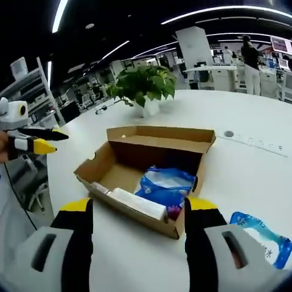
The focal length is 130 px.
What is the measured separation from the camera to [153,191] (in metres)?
0.24

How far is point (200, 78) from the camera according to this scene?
3.77m

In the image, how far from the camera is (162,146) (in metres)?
0.29

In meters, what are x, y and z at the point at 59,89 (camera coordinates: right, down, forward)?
(-4.291, -2.821, 4.881)

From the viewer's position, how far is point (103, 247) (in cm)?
20.0

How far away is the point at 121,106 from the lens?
1.12 meters

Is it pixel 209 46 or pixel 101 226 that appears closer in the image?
pixel 101 226

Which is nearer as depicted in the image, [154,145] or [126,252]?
[126,252]

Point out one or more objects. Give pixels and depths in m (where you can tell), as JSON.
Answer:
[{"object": "potted green plant", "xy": [144, 84], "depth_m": 0.565}, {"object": "long white carton", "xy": [137, 204], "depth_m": 0.212}, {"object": "soft blue-and-white pack", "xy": [164, 182], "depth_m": 0.247}, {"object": "table", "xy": [259, 165]}, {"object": "cardboard shoe box", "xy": [125, 172], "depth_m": 0.382}]

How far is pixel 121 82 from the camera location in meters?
0.55

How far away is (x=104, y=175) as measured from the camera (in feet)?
1.27

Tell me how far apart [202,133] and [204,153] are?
6.39 inches

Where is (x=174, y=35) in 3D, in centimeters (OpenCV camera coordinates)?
(135.3, -483.7, 402.5)

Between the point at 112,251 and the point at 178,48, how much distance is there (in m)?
6.43

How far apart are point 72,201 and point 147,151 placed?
29.0cm

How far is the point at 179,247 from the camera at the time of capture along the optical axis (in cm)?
17.3

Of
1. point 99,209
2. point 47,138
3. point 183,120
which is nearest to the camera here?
point 47,138

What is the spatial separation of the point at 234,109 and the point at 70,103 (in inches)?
114.67
